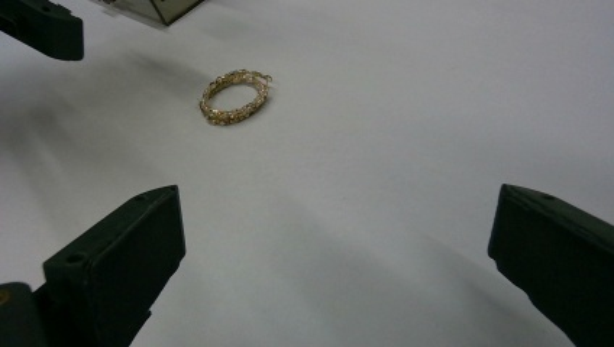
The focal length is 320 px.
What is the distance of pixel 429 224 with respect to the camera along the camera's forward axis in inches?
4.96

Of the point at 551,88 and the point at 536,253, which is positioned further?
the point at 551,88

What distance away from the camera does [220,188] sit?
0.159m

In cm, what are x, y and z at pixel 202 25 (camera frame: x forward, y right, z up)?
(28.3, -9.4, 13.4)

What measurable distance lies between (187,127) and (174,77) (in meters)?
0.065

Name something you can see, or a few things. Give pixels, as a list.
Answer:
- bracelet (235,96)

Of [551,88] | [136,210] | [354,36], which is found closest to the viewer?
[136,210]

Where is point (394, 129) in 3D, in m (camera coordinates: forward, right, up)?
(0.161, 0.045, 0.022)

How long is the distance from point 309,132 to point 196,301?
0.323 ft

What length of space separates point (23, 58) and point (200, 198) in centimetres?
30.8

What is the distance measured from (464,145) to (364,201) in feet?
0.182

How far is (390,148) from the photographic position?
15.4cm

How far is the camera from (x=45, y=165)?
0.199m

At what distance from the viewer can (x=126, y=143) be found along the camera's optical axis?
0.197m

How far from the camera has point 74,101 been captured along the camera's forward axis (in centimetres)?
24.3

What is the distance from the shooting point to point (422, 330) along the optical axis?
10.4 cm

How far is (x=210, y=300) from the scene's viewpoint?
124 mm

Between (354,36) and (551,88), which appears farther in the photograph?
(354,36)
